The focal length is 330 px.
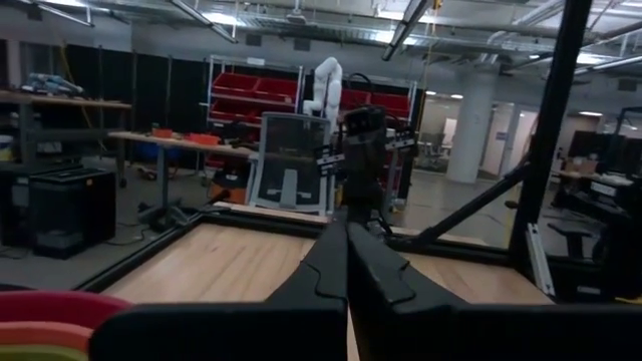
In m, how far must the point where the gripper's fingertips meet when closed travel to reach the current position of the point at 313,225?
0.696

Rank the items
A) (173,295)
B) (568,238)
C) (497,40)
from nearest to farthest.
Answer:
(173,295)
(568,238)
(497,40)

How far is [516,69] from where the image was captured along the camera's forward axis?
184.20 inches

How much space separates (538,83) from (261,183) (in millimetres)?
4547

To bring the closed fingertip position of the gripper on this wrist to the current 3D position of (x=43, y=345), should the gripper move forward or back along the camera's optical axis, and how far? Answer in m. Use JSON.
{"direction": "forward", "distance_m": 0.121}

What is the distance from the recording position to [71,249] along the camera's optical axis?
2336 mm

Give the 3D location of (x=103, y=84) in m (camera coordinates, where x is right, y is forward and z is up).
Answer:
(-2.726, 3.992, 1.227)

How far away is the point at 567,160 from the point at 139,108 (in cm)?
590.5

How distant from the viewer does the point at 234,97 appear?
145.57 inches

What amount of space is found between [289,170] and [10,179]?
205.6cm

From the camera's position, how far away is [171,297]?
463mm

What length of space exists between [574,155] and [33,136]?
664.8cm

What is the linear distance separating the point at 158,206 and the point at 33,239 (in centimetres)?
121.1

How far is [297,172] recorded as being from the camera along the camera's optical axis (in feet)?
7.297

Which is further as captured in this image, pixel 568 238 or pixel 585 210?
pixel 568 238

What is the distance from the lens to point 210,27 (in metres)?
4.688

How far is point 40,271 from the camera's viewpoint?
2078 mm

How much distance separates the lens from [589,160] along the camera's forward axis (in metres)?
4.558

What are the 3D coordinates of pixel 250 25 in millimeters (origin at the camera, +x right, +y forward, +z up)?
(-1051, 4649, 2274)

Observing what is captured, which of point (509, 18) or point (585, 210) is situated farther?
point (509, 18)

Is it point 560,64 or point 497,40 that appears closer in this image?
point 560,64

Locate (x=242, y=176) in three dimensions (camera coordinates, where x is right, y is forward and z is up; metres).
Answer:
(-0.777, 3.116, 0.062)

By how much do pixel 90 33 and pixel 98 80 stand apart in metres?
0.868

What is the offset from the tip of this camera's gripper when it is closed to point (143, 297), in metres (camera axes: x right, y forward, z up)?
(-0.264, 0.346, -0.142)

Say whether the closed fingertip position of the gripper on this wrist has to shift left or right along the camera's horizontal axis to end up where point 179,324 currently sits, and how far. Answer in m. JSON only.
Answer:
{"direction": "left", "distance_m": 0.026}

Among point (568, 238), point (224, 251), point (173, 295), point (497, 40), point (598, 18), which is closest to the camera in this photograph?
point (173, 295)

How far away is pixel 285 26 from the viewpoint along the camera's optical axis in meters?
4.662
